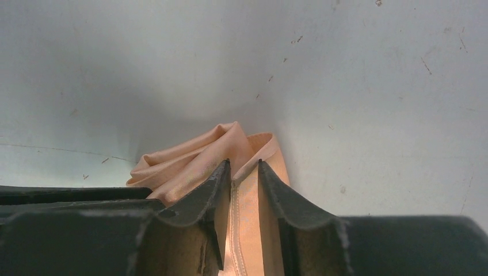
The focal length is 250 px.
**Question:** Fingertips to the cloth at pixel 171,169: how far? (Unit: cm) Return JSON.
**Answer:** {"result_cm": 4.5}

